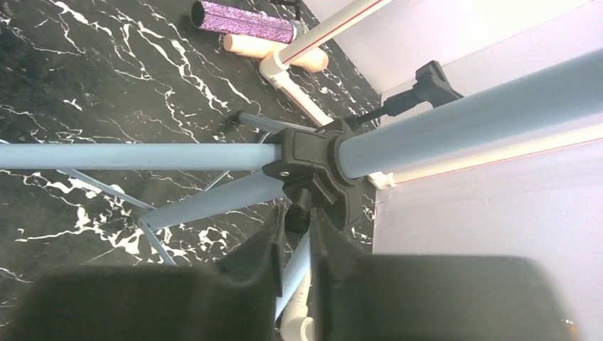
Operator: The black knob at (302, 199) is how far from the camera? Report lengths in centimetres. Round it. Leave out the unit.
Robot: 14
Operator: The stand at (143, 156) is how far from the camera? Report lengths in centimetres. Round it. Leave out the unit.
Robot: 15
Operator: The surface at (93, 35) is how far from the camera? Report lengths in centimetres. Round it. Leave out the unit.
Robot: 33
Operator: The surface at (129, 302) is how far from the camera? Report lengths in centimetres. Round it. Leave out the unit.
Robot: 3
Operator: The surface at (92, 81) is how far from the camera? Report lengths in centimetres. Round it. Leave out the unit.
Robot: 32
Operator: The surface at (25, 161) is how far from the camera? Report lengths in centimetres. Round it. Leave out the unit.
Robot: 15
